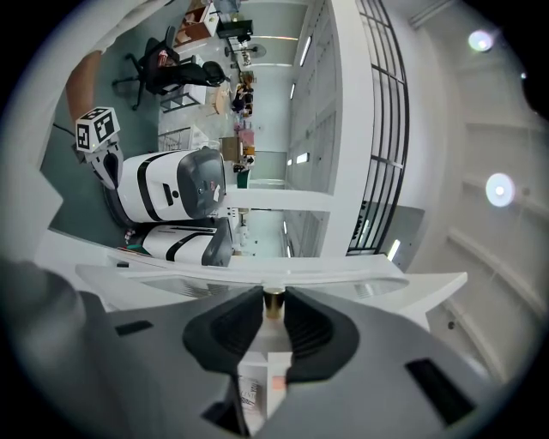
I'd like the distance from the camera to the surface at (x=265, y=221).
About 7.465 metres
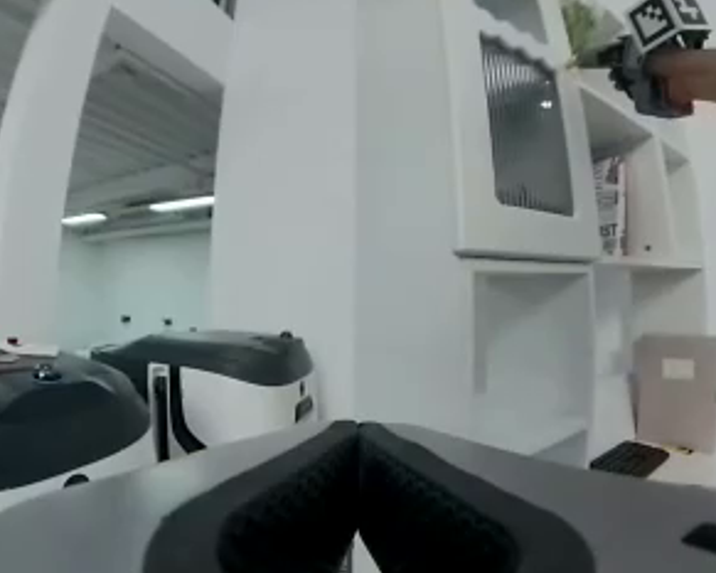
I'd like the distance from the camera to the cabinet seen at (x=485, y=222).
About 0.402 metres
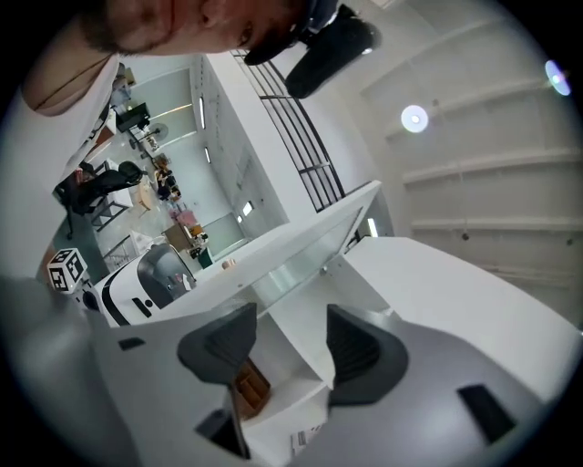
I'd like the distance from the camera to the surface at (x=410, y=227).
About 3.690 metres
